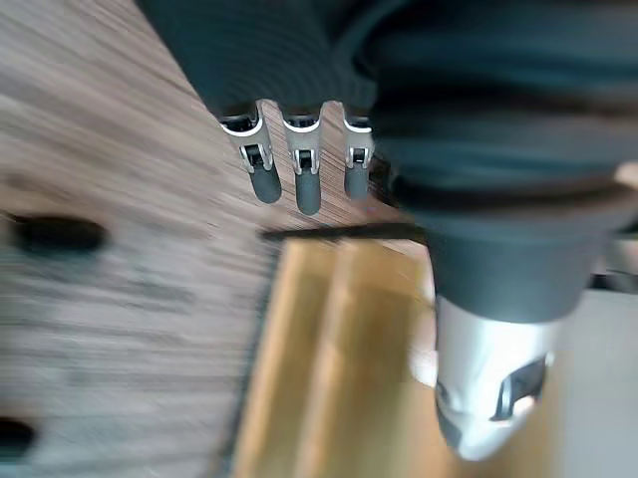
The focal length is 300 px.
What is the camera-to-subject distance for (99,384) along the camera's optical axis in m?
0.52

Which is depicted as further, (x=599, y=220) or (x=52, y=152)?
(x=52, y=152)

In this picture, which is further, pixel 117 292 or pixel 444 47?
pixel 117 292

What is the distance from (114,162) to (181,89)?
0.621 feet

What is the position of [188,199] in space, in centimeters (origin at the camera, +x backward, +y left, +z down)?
(-59.6, 27.3, -9.5)

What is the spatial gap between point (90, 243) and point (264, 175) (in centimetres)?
48.7

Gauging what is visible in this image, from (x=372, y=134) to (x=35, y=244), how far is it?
58.3 centimetres

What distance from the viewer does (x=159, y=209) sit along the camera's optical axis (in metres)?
0.56

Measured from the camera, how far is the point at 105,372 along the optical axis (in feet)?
1.71

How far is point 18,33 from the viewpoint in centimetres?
42.4

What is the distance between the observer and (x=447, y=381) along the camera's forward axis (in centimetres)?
8.5

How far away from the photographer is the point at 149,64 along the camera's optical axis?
0.54 metres

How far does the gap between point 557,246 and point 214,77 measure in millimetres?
76

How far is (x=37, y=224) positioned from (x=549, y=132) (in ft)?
2.03

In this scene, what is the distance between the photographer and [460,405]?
0.08 meters

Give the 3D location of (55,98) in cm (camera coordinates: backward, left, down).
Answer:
(-45.8, 41.5, -22.9)

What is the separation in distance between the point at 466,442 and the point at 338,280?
0.38m

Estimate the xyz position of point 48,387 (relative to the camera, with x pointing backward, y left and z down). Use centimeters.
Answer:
(-47.0, 43.7, 22.0)

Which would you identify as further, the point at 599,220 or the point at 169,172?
the point at 169,172

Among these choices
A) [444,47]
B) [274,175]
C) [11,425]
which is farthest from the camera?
[11,425]

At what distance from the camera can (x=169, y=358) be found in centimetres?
58.9

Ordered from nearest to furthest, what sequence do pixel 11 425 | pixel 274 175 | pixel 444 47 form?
pixel 444 47, pixel 274 175, pixel 11 425

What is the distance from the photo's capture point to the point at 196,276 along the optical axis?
0.61m
